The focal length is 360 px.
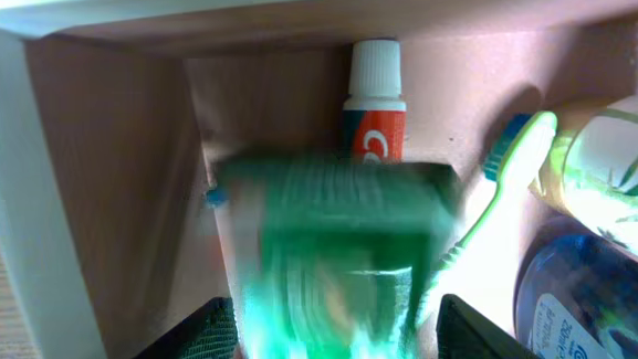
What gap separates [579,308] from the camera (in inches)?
4.86

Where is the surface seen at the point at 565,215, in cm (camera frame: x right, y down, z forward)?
(10.5, 1.6, 14.9)

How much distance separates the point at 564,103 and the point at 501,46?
33mm

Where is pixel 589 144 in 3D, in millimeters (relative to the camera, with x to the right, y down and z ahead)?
(83, -11, 108)

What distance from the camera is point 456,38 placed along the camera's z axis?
13.0 cm

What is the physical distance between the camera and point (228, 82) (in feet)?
0.431

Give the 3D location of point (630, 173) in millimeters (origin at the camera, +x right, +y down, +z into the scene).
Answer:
(83, -1, 93)

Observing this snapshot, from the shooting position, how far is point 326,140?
0.138 meters

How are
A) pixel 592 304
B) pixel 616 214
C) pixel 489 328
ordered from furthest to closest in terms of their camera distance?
1. pixel 592 304
2. pixel 616 214
3. pixel 489 328

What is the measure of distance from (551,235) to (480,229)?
33 millimetres

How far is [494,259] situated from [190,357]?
0.435 feet

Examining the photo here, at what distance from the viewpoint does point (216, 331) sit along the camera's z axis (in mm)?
82

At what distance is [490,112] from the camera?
0.137 m

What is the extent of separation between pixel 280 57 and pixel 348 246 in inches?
2.97

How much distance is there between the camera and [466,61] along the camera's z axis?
132 mm

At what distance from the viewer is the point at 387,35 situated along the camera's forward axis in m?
0.115

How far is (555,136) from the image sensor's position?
0.403 ft

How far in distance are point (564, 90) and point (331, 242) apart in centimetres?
11.3

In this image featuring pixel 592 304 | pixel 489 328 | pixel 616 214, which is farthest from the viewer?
pixel 592 304

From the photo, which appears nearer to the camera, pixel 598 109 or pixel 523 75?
pixel 598 109

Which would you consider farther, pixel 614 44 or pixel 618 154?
pixel 614 44

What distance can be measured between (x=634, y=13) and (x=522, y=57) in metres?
0.034

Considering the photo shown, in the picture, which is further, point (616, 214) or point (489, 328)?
point (616, 214)
